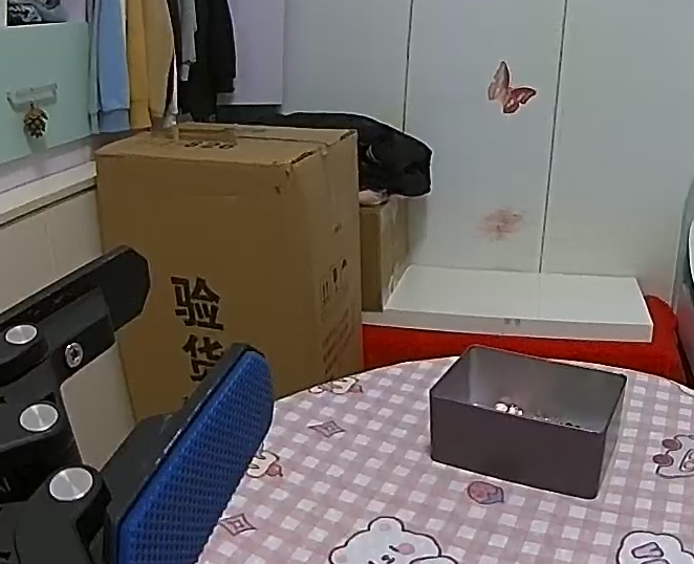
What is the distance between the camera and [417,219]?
5.758 feet

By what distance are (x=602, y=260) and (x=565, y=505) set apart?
131.9 centimetres

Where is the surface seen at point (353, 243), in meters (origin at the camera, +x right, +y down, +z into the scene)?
(0.014, -0.079, 1.349)

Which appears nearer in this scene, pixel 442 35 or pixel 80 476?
pixel 80 476

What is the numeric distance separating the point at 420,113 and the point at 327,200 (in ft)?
1.963

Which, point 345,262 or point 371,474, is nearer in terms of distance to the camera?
point 371,474

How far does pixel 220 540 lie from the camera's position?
0.448 m

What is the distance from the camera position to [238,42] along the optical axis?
163.5 cm

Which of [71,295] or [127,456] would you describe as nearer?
[127,456]

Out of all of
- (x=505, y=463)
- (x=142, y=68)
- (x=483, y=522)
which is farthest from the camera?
(x=142, y=68)

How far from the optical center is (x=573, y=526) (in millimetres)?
439

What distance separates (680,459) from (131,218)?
100.2 centimetres

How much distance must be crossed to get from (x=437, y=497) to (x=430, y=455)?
5.2 cm

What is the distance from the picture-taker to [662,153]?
1493 millimetres

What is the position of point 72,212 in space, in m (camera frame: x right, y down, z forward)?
(-0.528, -0.107, 1.153)

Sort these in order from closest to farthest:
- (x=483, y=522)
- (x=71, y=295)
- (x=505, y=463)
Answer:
1. (x=71, y=295)
2. (x=483, y=522)
3. (x=505, y=463)

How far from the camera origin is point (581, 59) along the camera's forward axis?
147.1 centimetres

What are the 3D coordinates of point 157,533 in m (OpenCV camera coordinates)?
(-0.029, 0.036, 0.086)

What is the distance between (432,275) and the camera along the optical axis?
5.652 ft

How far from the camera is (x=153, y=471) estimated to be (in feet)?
0.296

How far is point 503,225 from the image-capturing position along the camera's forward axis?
1.693 meters

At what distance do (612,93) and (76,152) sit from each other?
1278 millimetres

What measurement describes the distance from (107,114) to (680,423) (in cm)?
119.1
